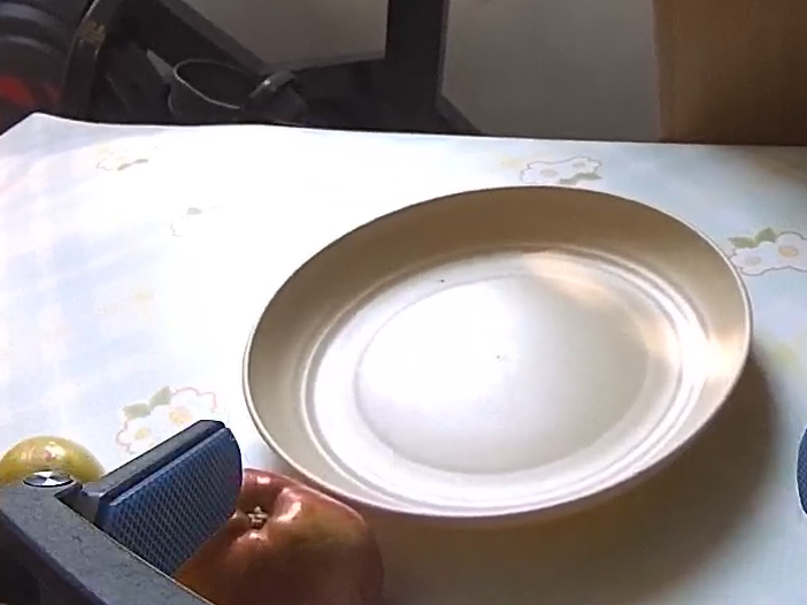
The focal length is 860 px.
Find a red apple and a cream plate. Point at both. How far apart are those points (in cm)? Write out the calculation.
Red apple: pixel (293, 564), depth ≈ 21.2 cm
Cream plate: pixel (498, 351), depth ≈ 34.6 cm
Gap in the image plane ≈ 6.5 cm
Depth gap = 34.6 - 21.2 = 13.4 cm
Total distance = √(gap in the image plane² + depth gap²) = √(6.5² + 13.4²) = 14.9 cm
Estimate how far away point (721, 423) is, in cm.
30.3
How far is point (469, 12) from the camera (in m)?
1.15
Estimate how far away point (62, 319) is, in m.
0.40
